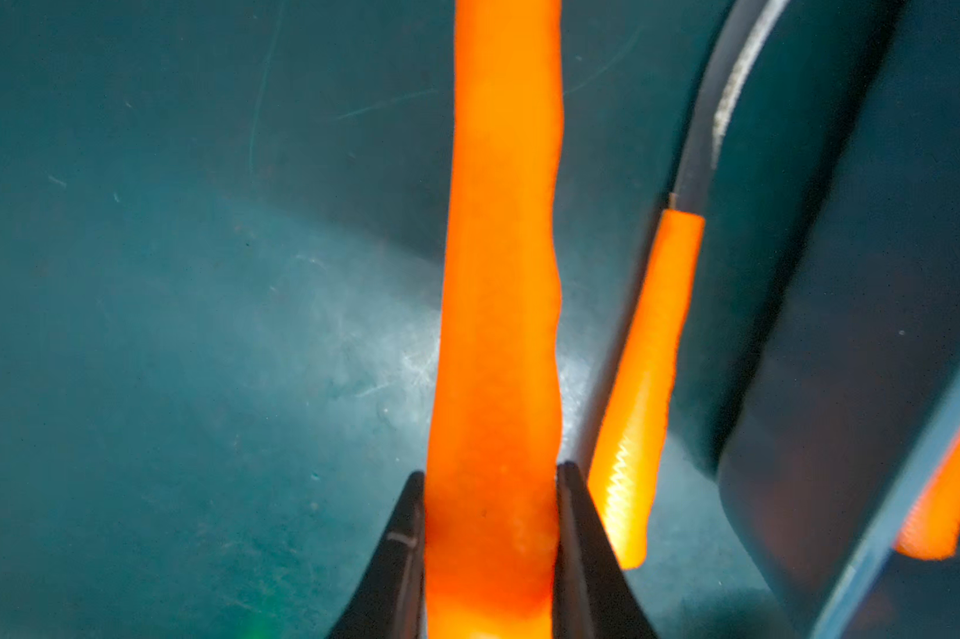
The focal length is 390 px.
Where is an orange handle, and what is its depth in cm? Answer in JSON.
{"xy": [633, 427], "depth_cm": 15.5}
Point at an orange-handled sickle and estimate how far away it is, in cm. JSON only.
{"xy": [931, 526], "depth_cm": 15.7}
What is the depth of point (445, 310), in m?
0.08
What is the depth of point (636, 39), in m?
0.13
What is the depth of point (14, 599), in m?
0.18
